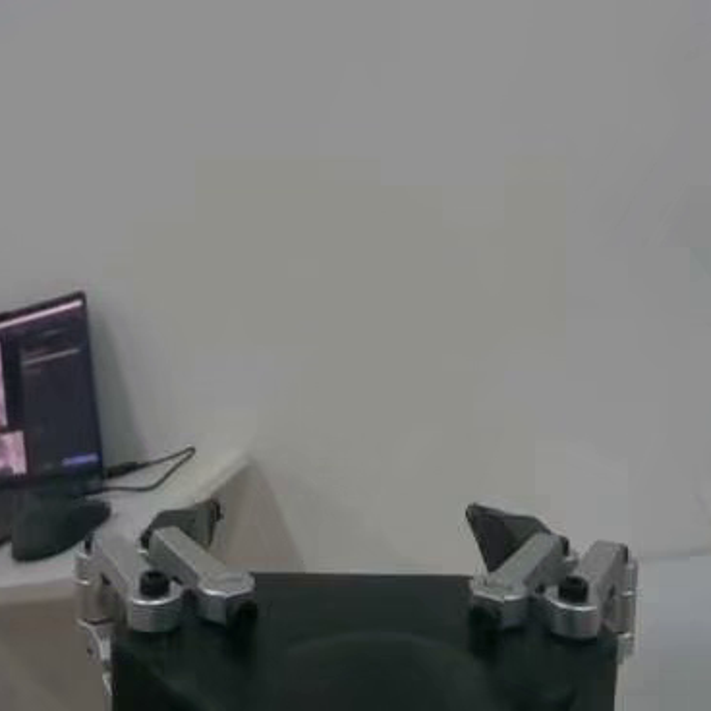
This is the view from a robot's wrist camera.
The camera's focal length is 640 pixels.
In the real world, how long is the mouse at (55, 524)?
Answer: 3.6 in
